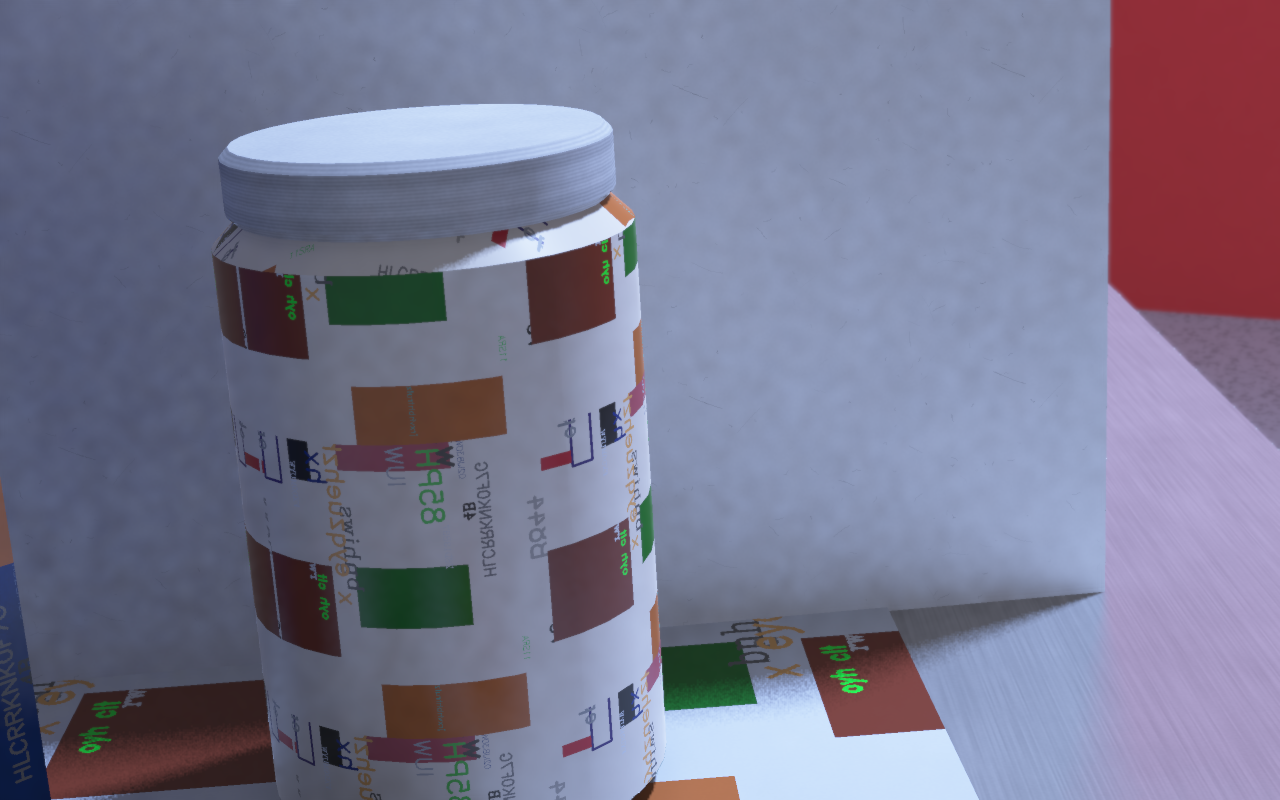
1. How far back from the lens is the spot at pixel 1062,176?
0.485 metres
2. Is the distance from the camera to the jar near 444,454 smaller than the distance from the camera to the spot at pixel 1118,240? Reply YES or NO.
YES
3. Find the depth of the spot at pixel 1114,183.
3.351 metres
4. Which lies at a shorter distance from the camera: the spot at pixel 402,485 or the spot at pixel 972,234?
The spot at pixel 402,485
